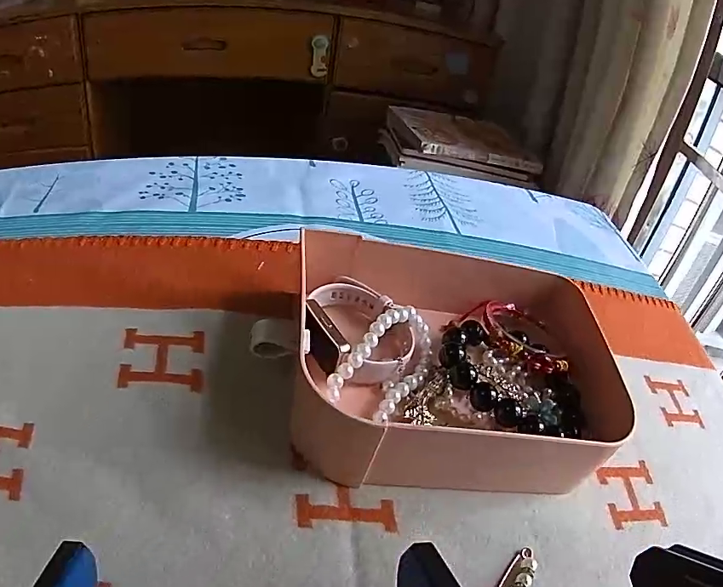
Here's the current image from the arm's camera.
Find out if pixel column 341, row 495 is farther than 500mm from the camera nope
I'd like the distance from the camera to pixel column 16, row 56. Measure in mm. 841mm
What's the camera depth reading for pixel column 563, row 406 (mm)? 284mm
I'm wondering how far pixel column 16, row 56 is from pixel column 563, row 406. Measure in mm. 1128mm
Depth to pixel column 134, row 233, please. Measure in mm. 349mm
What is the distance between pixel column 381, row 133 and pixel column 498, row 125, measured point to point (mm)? 243mm
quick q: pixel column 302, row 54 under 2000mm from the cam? yep
